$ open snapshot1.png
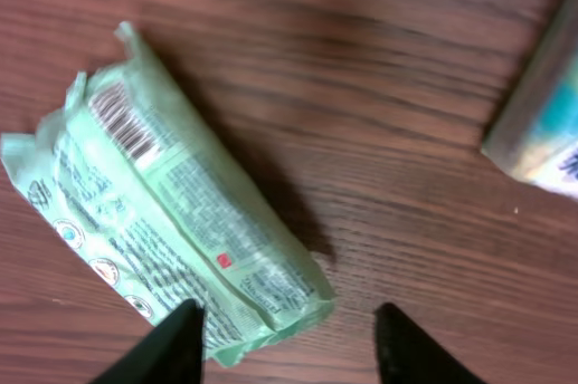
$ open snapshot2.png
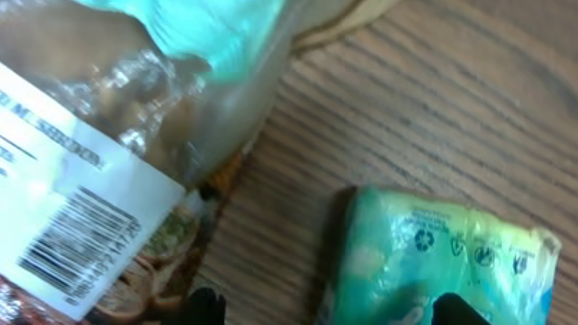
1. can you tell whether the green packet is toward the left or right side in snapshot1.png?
Left.
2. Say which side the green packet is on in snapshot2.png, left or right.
Right.
